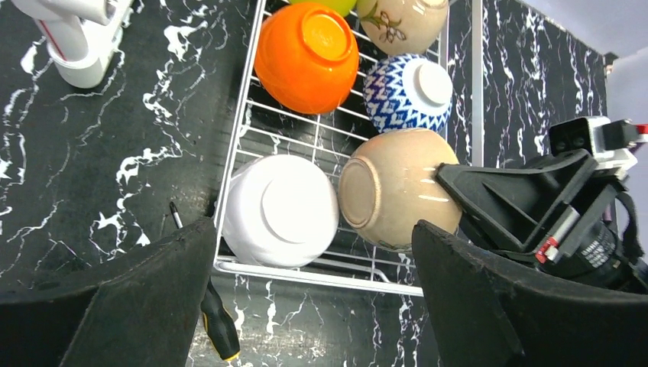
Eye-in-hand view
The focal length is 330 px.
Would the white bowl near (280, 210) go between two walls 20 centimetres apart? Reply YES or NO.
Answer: YES
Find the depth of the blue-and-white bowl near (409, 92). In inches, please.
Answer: It's 13.8 inches away.
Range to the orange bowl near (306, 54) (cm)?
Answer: Its depth is about 30.1 centimetres.
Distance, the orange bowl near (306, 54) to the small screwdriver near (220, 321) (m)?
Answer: Around 0.255 metres, point to point.
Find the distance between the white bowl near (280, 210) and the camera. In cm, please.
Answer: About 26.3 centimetres from the camera.
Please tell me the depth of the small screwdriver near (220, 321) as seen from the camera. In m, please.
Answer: Roughly 0.299 metres.
